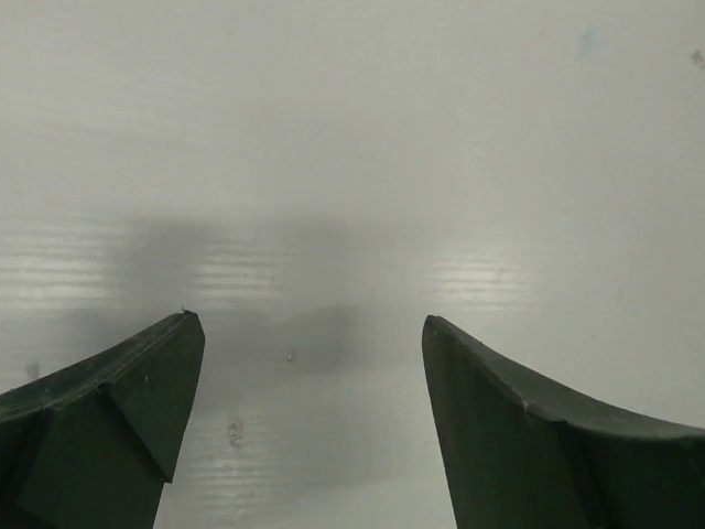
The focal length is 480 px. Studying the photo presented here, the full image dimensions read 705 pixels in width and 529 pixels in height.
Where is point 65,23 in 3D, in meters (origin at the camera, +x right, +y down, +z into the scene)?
(-0.105, -0.088, 0.167)

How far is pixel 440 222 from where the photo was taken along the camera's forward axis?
0.732 feet

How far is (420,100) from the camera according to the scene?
0.726 feet

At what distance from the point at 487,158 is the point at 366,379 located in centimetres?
12.0

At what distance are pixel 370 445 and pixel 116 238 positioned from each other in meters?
0.134

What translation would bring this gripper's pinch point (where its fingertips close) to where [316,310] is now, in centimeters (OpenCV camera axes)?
(-0.2, 0.1, 5.0)

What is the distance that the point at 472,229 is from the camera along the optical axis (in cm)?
23.0

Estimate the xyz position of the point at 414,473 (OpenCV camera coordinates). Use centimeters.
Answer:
(2.7, 9.3, 21.3)

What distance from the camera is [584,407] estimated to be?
0.081 m

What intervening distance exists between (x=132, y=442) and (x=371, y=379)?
4.89 inches

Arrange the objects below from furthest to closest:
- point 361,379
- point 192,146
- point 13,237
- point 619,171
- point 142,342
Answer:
point 619,171 → point 361,379 → point 192,146 → point 13,237 → point 142,342

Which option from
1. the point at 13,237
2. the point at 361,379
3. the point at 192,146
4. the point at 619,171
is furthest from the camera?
the point at 619,171

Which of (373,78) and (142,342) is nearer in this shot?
(142,342)

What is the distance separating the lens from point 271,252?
0.193 meters

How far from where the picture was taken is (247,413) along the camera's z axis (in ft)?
0.612

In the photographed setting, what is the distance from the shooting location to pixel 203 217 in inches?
7.21

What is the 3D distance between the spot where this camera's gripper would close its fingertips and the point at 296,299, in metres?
0.048

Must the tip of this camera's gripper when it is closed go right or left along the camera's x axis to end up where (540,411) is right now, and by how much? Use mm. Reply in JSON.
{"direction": "right", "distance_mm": 43}

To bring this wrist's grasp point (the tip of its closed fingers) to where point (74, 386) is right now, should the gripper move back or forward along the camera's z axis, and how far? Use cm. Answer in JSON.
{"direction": "back", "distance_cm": 6.5}

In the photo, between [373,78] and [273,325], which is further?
[373,78]

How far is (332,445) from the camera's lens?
199 millimetres

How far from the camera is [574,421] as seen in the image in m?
0.071

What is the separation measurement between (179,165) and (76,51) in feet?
0.177

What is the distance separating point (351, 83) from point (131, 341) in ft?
0.484

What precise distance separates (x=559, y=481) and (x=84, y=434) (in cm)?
7.3

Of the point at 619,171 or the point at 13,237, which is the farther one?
the point at 619,171

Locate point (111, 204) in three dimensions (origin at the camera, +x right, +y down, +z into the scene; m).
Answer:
(-0.089, -0.022, 0.171)
